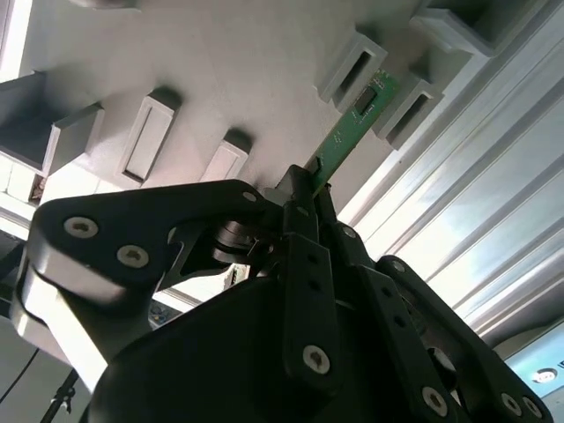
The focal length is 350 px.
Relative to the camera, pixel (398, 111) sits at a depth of 17.5 cm.
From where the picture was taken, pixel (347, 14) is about 17.4 cm away.
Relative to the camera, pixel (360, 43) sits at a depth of 15.9 cm.
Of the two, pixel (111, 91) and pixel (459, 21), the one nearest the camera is pixel (459, 21).
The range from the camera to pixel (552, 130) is 20.6 cm.
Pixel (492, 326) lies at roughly 29.4 cm from the camera.
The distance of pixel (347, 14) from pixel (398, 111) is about 5.5 cm.
